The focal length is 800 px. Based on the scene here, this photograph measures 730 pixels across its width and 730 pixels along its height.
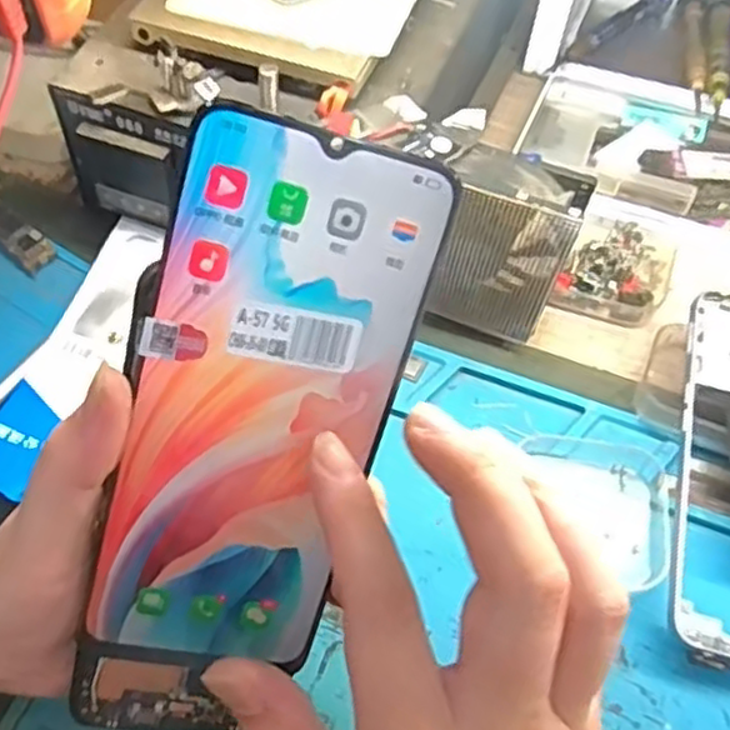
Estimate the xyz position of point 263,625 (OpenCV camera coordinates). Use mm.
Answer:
(-33, 82, 238)

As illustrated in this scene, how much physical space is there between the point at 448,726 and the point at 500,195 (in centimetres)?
21.8

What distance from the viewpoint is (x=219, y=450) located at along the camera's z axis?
21.9cm

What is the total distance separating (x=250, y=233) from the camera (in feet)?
0.671

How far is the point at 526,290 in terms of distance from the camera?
38.4 centimetres

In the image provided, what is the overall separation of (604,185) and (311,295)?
304 mm

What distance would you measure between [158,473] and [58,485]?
0.027 meters

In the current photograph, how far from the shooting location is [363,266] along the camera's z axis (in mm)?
216

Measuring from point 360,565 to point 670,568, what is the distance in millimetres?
179

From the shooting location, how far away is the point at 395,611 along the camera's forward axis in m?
0.194

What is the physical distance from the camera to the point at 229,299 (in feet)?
0.681

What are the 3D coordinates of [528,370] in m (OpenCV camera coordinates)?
(0.074, 0.006, 0.396)

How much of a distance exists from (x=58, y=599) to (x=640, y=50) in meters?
0.460

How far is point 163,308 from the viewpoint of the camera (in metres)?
0.203

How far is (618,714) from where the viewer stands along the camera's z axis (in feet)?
1.013

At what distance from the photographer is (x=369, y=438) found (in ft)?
0.753

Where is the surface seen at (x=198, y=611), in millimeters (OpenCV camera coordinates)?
(-52, 76, 231)

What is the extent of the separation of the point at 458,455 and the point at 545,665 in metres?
0.054
